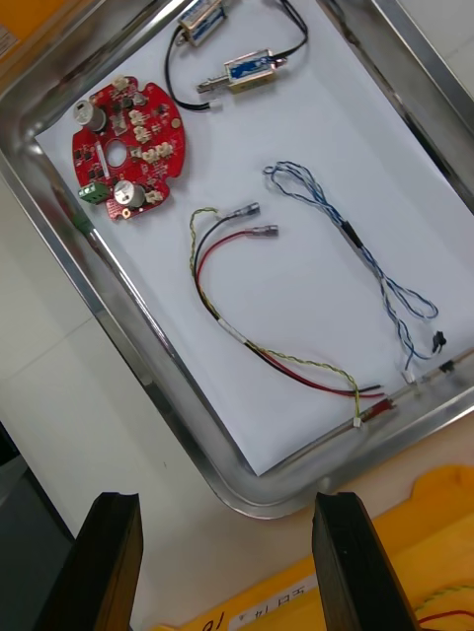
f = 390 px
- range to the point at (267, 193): 26.2 centimeters
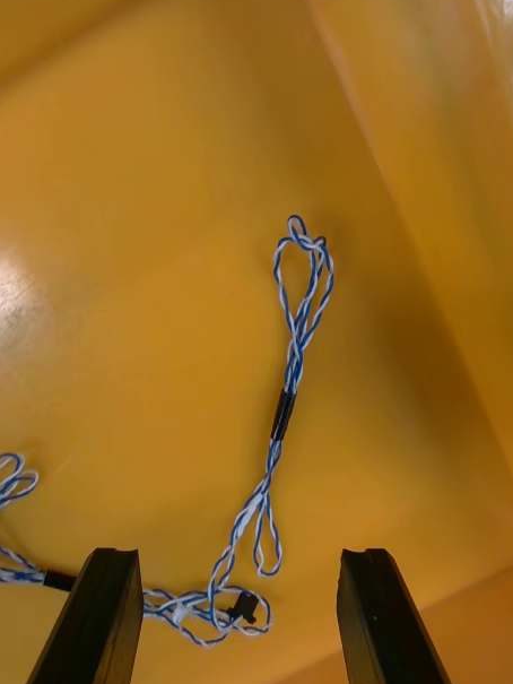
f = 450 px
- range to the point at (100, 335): 15.9 centimeters
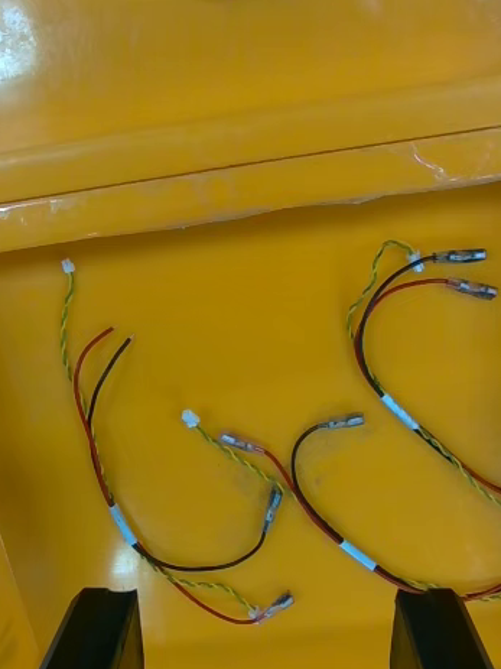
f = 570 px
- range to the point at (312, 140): 17.6 centimeters
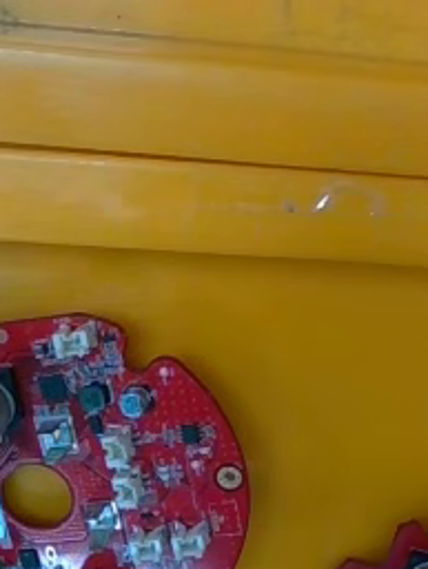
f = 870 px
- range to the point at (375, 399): 22.6 centimeters
